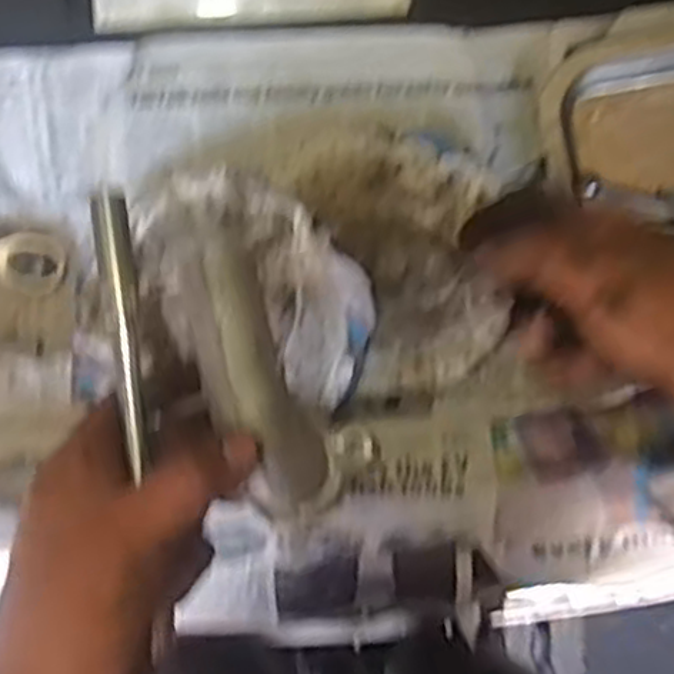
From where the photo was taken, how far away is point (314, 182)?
1.951 feet

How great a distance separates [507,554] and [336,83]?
0.318 metres

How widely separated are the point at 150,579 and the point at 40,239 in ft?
1.079

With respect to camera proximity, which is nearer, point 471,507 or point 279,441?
point 279,441

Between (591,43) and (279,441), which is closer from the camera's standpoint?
(279,441)

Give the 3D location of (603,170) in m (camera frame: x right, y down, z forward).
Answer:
(0.180, -0.115, 0.631)

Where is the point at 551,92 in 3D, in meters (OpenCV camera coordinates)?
(0.137, -0.157, 0.580)

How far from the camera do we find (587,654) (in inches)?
65.59

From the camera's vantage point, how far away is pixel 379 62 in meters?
0.591

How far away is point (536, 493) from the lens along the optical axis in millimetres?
567

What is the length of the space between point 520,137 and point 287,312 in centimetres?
19.6

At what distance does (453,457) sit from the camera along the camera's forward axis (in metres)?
0.564

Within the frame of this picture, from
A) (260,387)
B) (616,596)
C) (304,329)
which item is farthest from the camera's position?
(616,596)

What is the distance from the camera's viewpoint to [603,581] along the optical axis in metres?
0.931

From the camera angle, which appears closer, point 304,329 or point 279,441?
point 279,441

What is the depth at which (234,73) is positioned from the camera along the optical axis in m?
0.592

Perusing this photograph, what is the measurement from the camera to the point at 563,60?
1.934 ft

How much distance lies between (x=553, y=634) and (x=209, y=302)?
54.98 inches

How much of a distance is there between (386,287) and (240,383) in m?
0.207

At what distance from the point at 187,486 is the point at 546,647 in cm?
137.4

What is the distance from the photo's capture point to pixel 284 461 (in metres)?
0.412

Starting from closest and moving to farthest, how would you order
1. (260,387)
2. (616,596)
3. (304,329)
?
1. (260,387)
2. (304,329)
3. (616,596)

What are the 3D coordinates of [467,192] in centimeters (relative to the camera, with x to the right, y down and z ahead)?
(8.2, -9.3, 58.3)
